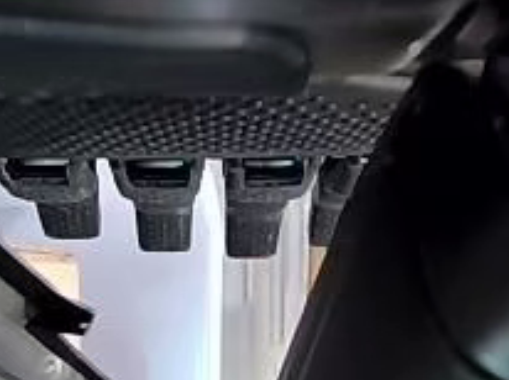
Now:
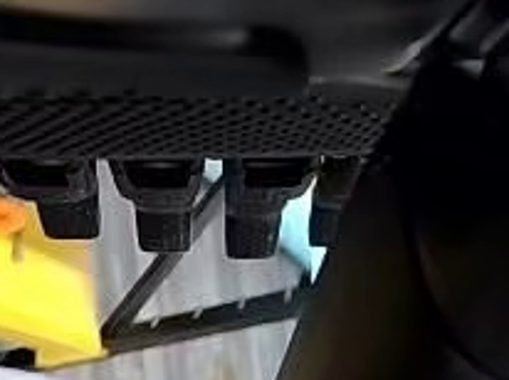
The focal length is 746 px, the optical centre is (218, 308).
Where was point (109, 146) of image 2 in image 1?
on the gripper
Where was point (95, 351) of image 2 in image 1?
hidden
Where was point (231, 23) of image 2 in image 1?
on the gripper
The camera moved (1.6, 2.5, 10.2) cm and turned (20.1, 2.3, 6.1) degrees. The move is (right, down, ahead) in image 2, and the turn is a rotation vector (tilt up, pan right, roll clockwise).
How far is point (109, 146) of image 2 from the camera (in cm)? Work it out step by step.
Same point in image 1: it moves with the camera, so can't triangulate
Estimated depth ≈ 9.3 cm
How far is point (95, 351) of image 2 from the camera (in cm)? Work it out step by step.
Same point in image 1: hidden, so can't triangulate
Estimated depth ≈ 84.1 cm
